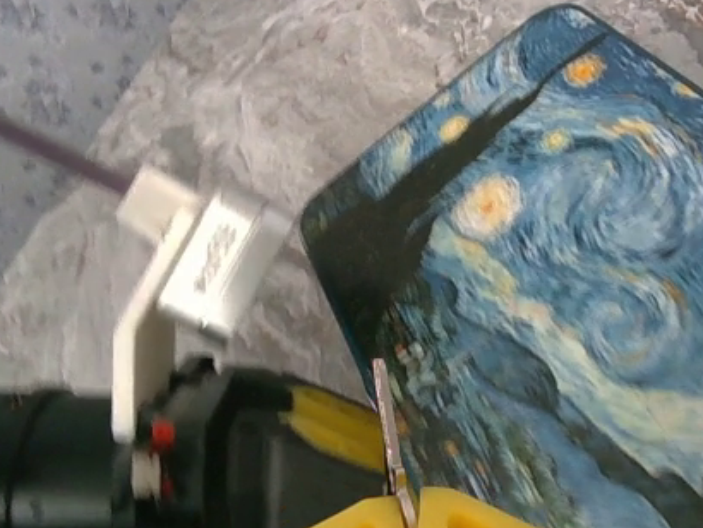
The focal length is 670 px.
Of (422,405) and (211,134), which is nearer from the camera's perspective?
(422,405)

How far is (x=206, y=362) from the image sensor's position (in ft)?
0.824

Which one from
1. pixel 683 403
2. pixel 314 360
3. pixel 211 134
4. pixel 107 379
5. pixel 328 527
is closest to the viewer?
pixel 328 527

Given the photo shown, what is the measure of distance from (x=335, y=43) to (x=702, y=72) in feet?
0.824

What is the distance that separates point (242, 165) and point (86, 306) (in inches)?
6.12

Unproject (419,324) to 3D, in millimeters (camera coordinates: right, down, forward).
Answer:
(21, 19, 205)

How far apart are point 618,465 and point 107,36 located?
2.181 ft

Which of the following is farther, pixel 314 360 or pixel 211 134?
pixel 211 134

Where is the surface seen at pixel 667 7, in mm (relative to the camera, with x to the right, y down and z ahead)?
(146, -118, 299)

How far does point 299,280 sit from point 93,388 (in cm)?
17.0

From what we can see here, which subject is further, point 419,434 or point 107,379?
point 107,379

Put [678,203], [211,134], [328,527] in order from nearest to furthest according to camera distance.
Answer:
1. [328,527]
2. [678,203]
3. [211,134]

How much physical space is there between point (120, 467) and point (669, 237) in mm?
152

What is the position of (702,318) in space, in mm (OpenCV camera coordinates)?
(84, 13, 153)

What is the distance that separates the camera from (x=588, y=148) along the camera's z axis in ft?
0.641

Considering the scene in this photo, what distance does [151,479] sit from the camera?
172 millimetres

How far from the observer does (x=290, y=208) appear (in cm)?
40.0

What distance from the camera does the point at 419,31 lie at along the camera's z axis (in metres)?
0.405

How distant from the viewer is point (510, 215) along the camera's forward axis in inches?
7.98

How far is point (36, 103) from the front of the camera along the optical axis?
651 millimetres

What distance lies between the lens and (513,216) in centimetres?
20.1

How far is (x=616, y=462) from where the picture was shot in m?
0.150

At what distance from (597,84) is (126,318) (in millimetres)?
155
